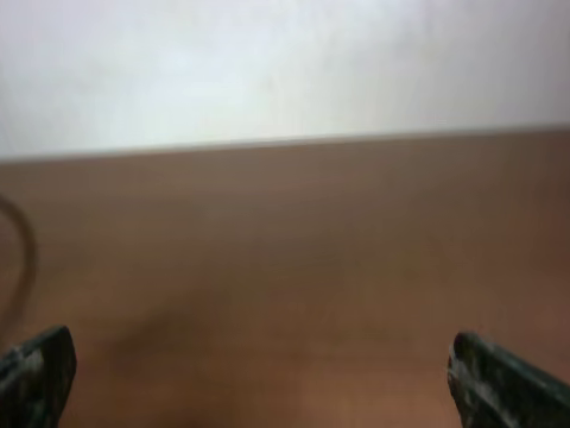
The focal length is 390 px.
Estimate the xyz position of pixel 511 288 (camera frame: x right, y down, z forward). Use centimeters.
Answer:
(20.4, 6.7, 35.7)

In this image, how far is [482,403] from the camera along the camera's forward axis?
0.278ft

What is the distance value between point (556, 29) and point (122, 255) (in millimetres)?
631

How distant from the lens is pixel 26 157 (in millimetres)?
693

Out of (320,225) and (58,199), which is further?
(58,199)

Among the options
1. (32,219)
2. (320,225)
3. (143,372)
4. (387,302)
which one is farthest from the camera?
(32,219)

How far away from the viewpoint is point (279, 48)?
1.841ft

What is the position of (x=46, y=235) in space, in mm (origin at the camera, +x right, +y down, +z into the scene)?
(-311, 29, 485)

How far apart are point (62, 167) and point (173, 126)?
0.21 m

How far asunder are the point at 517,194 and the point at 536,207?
0.03 m

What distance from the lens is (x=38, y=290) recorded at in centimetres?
40.1

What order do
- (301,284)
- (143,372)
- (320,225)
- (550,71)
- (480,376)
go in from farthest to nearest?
(550,71) → (320,225) → (301,284) → (143,372) → (480,376)

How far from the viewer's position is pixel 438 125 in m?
0.61

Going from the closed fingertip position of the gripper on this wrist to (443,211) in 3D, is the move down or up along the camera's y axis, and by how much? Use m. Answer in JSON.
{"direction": "up", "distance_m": 0.038}

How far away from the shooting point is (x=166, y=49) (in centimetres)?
57.1

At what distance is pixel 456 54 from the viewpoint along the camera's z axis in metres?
0.55

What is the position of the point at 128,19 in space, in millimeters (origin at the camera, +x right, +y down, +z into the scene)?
(-229, -285, 549)

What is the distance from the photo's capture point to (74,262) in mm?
436

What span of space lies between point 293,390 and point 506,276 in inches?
8.96

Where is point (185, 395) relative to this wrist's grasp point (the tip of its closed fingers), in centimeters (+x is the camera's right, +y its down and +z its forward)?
(-7.1, 10.5, 19.7)

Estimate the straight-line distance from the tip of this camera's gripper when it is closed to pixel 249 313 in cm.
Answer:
26.7

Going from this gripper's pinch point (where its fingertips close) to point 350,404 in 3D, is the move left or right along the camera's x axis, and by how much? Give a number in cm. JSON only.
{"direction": "right", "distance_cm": 5.2}

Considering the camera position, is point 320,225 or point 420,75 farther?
point 420,75

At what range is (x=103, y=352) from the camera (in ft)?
1.08

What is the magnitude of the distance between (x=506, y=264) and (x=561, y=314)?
2.51 inches

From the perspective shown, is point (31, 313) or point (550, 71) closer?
point (31, 313)

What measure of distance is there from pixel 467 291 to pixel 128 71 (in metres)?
0.56
